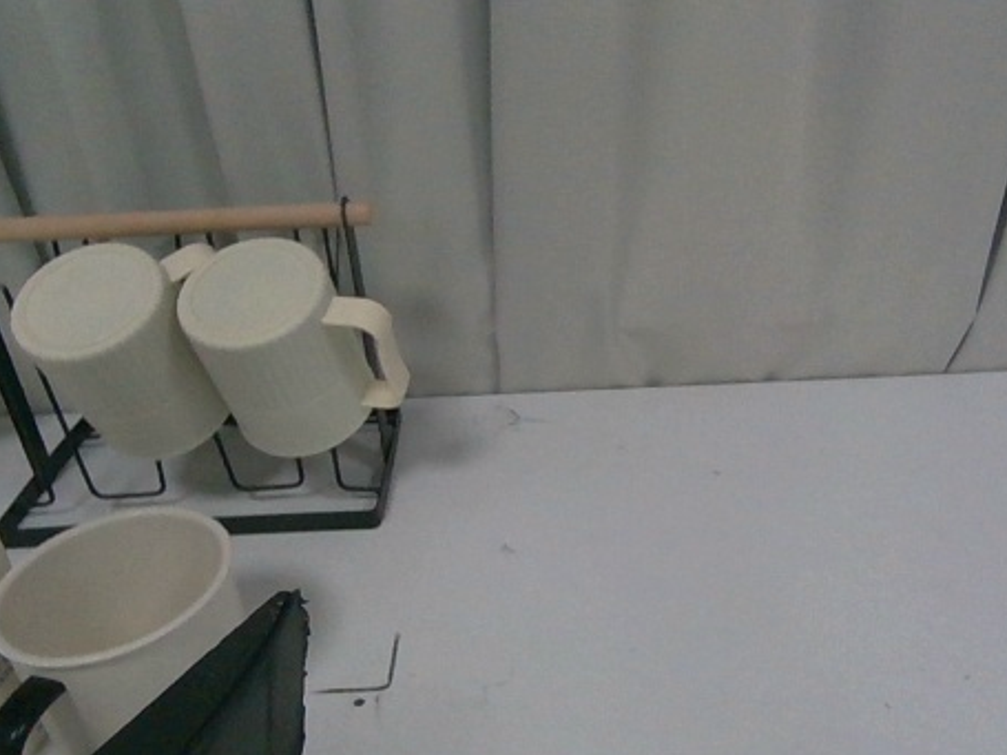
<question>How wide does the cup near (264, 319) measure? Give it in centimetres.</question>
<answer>About 8.5 cm across.</answer>
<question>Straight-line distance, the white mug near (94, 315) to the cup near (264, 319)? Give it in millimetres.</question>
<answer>Best guess: 82 mm.</answer>
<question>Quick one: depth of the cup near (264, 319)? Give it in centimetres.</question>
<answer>About 42.2 cm.</answer>
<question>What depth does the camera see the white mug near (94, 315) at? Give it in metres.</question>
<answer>Roughly 0.421 m from the viewpoint.</answer>
